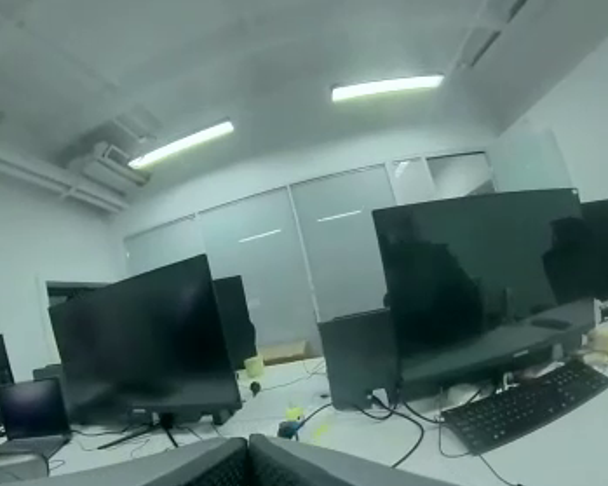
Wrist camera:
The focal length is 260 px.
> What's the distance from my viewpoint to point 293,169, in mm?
Approx. 3581 millimeters
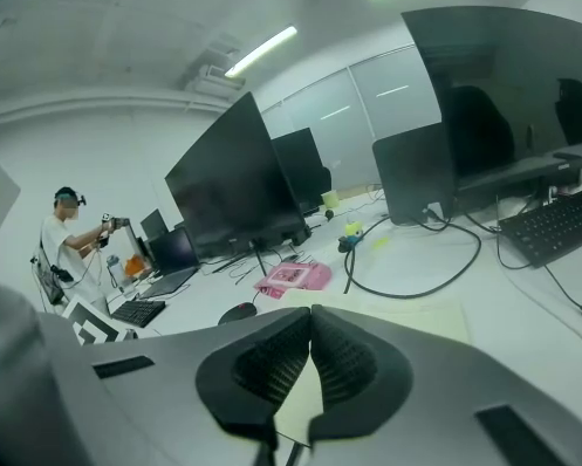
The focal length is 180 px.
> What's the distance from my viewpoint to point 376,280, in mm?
Approx. 320 millimeters
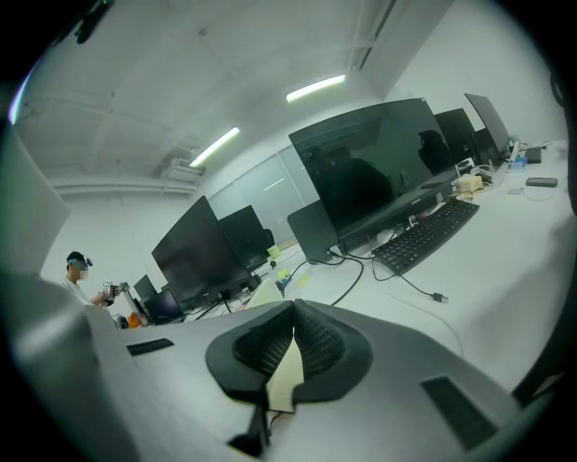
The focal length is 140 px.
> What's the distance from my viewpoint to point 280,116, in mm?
Approx. 2775 millimeters
